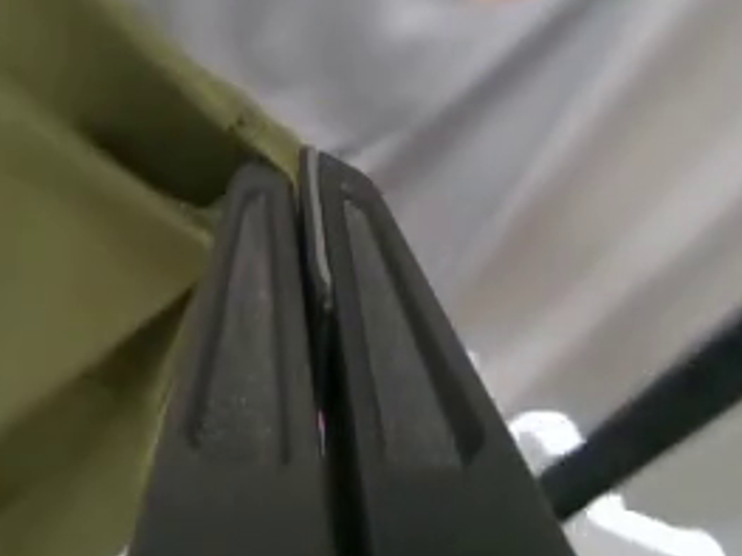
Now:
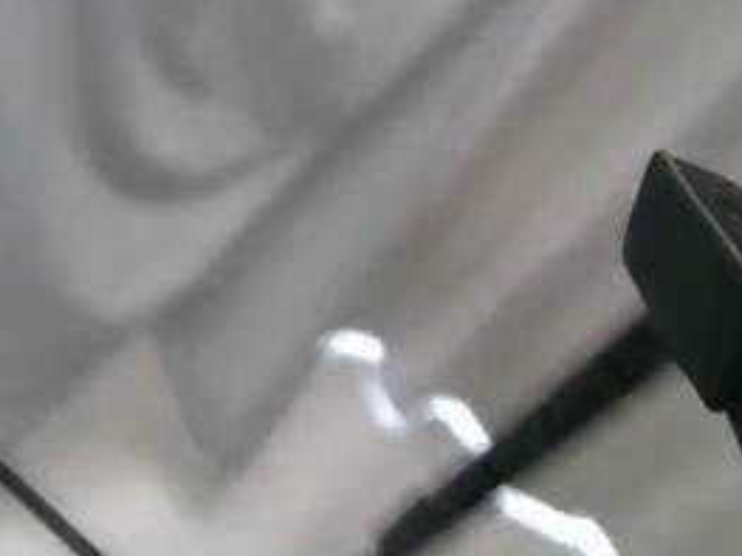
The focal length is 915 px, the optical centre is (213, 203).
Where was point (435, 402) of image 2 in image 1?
[533, 415]
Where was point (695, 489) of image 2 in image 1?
out of view
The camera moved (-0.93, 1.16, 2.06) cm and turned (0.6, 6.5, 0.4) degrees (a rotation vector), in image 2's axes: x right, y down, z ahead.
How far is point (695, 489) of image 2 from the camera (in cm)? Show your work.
Match in image 1: out of view, so can't triangulate
Estimated depth: about 118.5 cm
